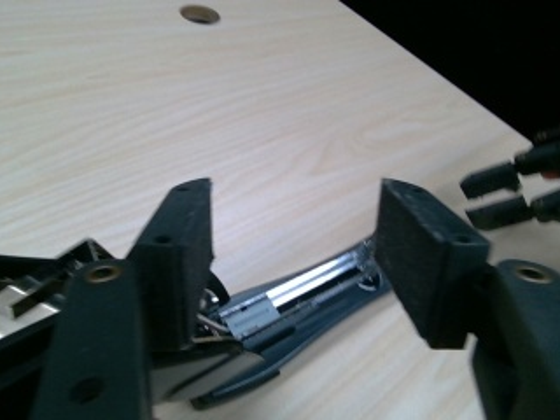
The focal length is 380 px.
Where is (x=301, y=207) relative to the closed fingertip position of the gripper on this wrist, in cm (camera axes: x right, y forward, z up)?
(1.0, 19.7, 0.4)

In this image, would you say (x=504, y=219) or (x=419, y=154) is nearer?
(x=504, y=219)

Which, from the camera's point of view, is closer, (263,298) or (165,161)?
(263,298)

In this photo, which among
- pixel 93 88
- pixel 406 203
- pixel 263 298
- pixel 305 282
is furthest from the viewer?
pixel 93 88

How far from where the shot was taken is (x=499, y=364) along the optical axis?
0.229 ft

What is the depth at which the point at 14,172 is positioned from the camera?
0.263 meters

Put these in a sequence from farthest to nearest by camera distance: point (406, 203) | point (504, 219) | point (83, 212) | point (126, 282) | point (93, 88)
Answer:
point (93, 88) → point (504, 219) → point (83, 212) → point (406, 203) → point (126, 282)

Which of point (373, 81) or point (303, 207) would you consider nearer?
point (303, 207)

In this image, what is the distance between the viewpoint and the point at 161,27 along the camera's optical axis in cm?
42.7

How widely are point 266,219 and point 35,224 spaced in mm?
157

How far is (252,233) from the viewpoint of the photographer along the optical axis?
11.05 inches

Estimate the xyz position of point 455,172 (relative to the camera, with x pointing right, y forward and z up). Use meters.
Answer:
(0.179, 0.390, 0.038)

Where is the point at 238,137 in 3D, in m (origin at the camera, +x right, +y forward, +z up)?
(-0.037, 0.342, 0.065)

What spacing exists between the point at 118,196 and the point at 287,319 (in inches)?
6.01

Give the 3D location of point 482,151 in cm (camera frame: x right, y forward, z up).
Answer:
(22.5, 42.6, 6.5)

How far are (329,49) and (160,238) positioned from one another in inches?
18.47

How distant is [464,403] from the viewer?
0.240 m

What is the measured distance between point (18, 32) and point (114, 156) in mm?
190

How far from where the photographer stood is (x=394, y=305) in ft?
0.891

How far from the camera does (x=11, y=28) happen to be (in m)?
0.359

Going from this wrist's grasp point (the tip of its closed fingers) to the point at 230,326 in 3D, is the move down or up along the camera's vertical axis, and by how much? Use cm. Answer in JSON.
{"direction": "down", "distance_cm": 5.6}

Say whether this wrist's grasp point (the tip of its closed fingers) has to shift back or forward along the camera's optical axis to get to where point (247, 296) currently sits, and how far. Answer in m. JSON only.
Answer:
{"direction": "forward", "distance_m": 0.094}

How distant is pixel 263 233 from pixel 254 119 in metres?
0.131

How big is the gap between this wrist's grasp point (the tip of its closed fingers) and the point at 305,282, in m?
0.125

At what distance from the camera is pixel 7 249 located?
228mm

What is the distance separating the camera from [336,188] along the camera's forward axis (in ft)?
1.091

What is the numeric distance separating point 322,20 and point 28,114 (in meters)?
0.406
